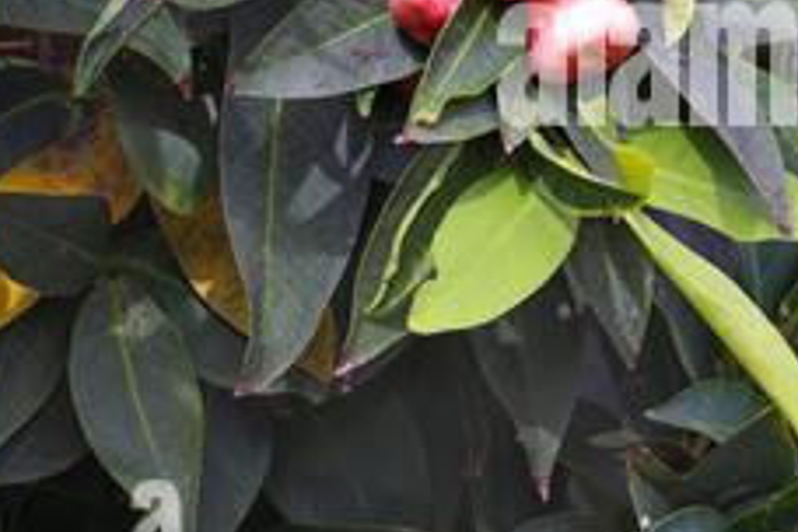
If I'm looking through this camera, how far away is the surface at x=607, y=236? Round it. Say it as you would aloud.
One hundred fifty centimetres
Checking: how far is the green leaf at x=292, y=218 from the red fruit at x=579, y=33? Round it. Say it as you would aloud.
Fifteen centimetres
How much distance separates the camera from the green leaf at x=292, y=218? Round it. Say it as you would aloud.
One hundred forty-nine centimetres
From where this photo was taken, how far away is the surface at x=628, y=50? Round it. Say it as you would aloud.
One hundred forty-four centimetres
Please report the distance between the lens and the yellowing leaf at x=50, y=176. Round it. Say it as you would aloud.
One hundred fifty-eight centimetres
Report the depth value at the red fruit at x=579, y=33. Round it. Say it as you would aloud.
One hundred forty-three centimetres
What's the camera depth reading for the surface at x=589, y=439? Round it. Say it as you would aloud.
One hundred sixty-six centimetres
